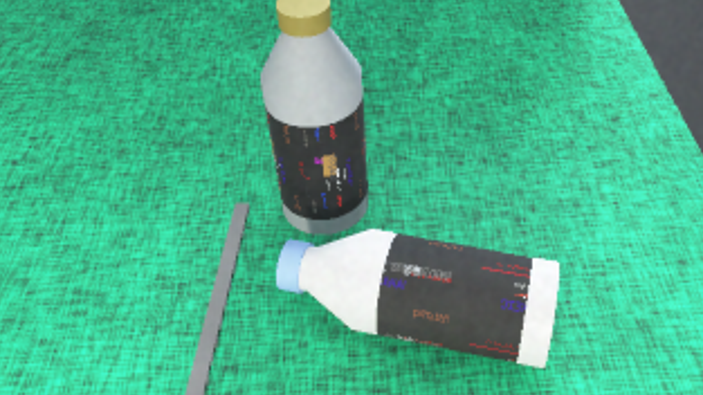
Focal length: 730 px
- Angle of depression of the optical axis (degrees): 47°
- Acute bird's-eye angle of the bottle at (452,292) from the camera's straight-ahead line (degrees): 70°
